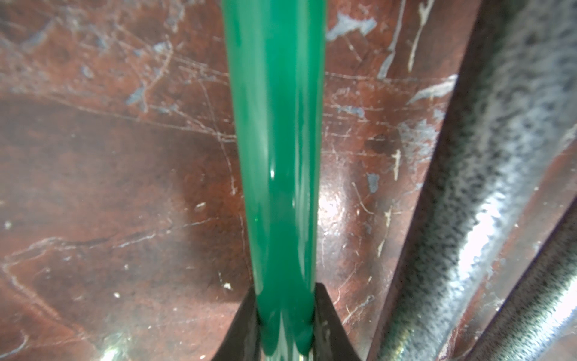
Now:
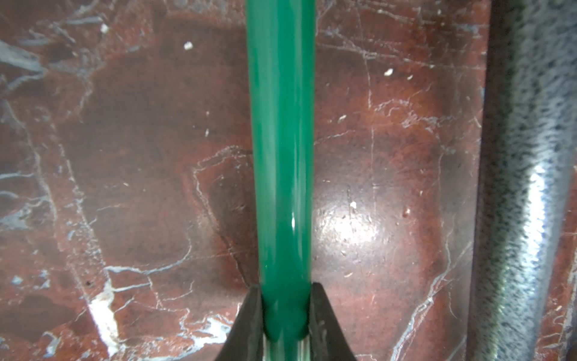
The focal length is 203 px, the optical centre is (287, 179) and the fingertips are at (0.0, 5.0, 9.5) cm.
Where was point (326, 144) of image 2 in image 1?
[184, 232]
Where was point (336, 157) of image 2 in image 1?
[198, 244]
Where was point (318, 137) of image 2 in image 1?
[172, 226]
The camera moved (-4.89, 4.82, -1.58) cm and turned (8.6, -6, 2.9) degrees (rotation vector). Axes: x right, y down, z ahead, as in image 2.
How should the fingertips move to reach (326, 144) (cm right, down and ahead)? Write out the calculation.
In image 1: (184, 232)
Lens distortion: small
Without the rotation = (184, 232) rotated by (-8.6, 6, -2.9) degrees = (208, 268)
Shift in y = 268 - 144 = 124 px
Pixels from centre = 268 - 179 = 89 px
Depth = (focal length * move down - pixels from centre * move ahead) / shift = (203 * 4.82 - 89 * (-1.58)) / 124 = (978.46 - (-140.62)) / 124 = 1119.08 / 124 = 9.0 cm
Right of the camera = (x - centre x) * depth / focal length = (326 - 287) * 9.0 / 203 = 1.7 cm
Down from the camera = (y - centre y) * depth / focal length = (144 - 179) * 9.0 / 203 = -1.6 cm
Offset = (right, down, depth) - fingertips = (1.7, -1.6, 9.0) - (0.0, 5.0, 9.5) = (1.7, -6.6, -0.5) cm
Between the fingers? no
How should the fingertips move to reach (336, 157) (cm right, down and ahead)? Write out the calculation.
In image 1: (198, 244)
Lens distortion: small
Without the rotation = (198, 244) rotated by (-8.6, 6, -2.9) degrees = (222, 280)
Shift in y = 280 - 157 = 123 px
Pixels from centre = 280 - 179 = 101 px
Depth = (focal length * move down - pixels from centre * move ahead) / shift = (203 * 4.82 - 101 * (-1.58)) / 123 = (978.46 - (-159.58)) / 123 = 1138.04 / 123 = 9.3 cm
Right of the camera = (x - centre x) * depth / focal length = (336 - 287) * 9.3 / 203 = 2.2 cm
Down from the camera = (y - centre y) * depth / focal length = (157 - 179) * 9.3 / 203 = -1.0 cm
Offset = (right, down, depth) - fingertips = (2.2, -1.0, 9.3) - (0.0, 5.0, 9.5) = (2.2, -6.0, -0.2) cm
Between the fingers? no
